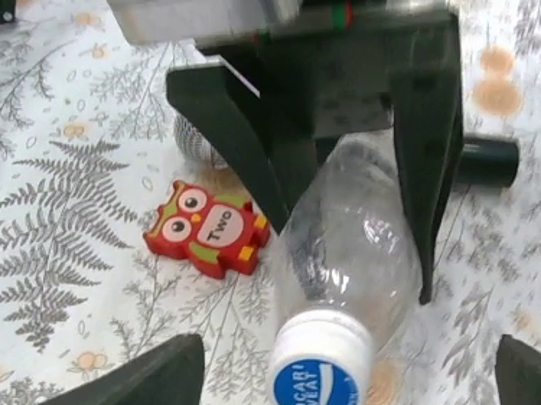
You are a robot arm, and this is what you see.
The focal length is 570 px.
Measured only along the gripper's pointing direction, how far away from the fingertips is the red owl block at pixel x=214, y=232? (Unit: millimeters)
The red owl block at pixel x=214, y=232 is 168 millimeters ahead.
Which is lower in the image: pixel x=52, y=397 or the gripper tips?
In the image, pixel x=52, y=397 appears lower than the gripper tips.
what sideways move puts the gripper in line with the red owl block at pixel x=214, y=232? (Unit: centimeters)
Just about 8.8 centimeters left.
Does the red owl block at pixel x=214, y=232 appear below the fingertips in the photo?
No.
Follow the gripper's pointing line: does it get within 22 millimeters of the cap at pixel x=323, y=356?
Yes
